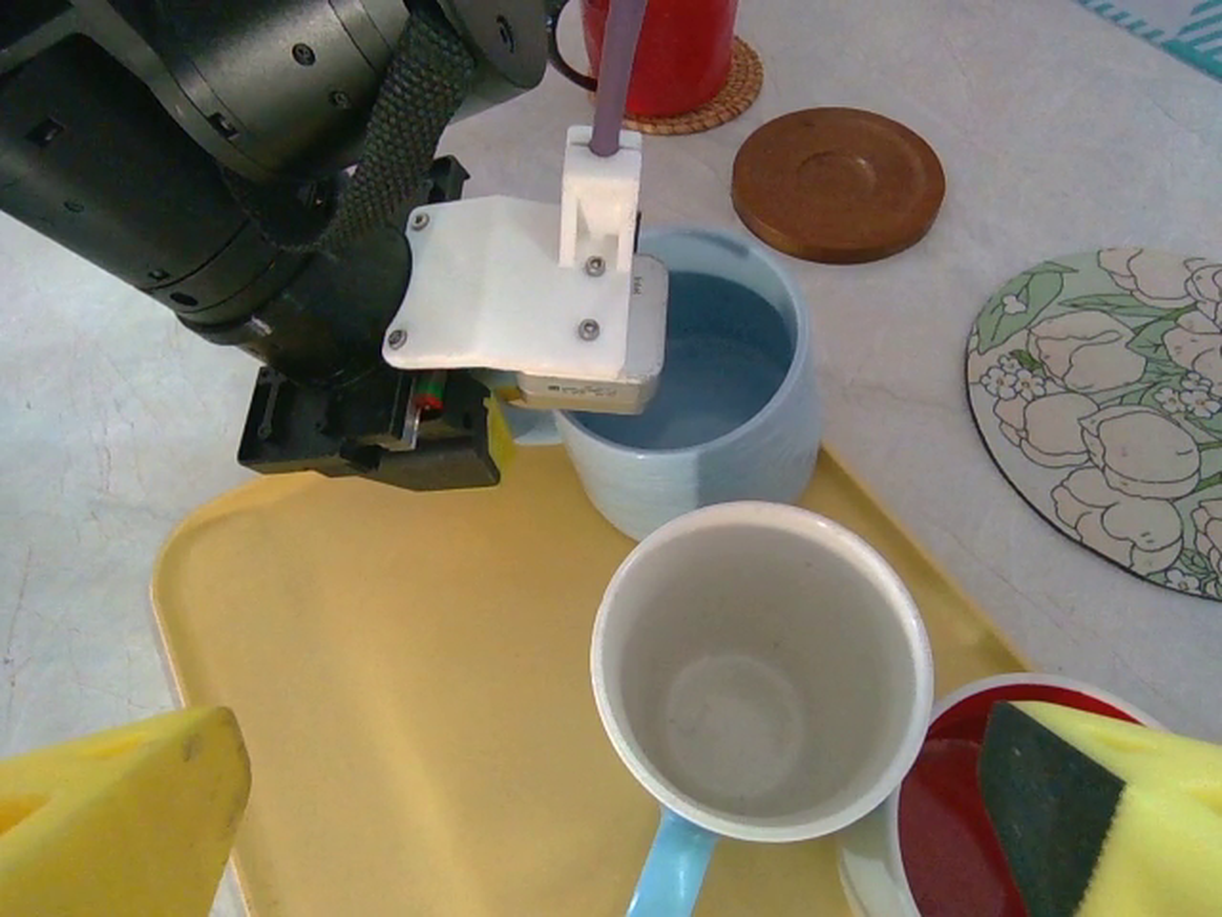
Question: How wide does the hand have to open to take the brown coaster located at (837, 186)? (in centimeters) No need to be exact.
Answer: 11 centimeters

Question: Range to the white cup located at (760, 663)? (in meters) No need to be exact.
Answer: 0.27 meters

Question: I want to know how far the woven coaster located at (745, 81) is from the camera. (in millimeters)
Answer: 450 millimeters

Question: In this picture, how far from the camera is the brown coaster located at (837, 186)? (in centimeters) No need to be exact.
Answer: 40 centimeters

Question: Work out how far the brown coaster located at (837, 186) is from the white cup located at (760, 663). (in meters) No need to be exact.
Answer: 0.26 meters

